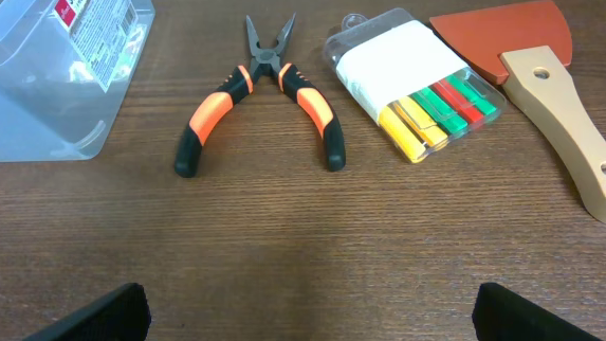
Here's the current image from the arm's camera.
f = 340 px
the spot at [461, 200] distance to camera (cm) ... 20.4
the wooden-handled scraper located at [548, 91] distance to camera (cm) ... 22.0
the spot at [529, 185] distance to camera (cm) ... 20.6
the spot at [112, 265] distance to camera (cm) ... 19.6
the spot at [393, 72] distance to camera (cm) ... 22.5
